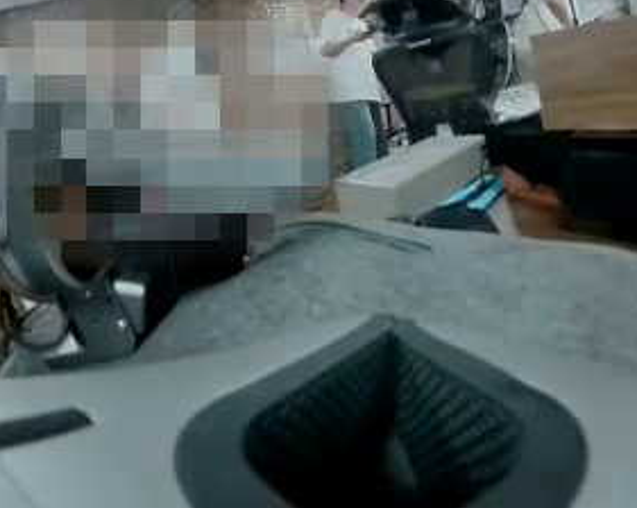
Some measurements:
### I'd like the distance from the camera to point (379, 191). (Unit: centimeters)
About 40.7 cm

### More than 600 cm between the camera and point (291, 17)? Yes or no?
No

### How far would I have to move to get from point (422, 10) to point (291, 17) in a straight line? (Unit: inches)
About 116.4 in

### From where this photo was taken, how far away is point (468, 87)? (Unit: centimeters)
About 106.5 cm

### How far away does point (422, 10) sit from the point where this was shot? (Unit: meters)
About 0.963 m

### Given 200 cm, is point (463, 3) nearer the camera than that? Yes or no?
Yes

